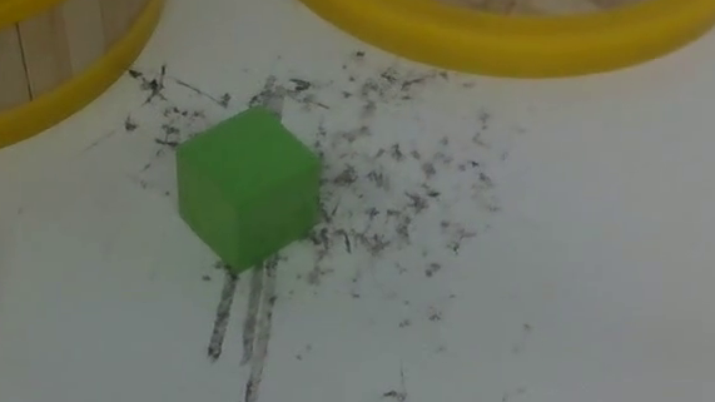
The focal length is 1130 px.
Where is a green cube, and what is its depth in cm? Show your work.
Location: (247, 168)
Endpoints: (187, 224), (310, 150)
Size in pixels = √((310 − 187)² + (224 − 150)²) = 144 px
Actual size ≈ 4.9 cm
Depth = focal length × actual size / size in pixels = 1130 × 4.9 / 144 = 38.5 cm
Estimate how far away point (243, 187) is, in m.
0.356
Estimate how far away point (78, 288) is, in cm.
37.4
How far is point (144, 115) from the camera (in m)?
0.425
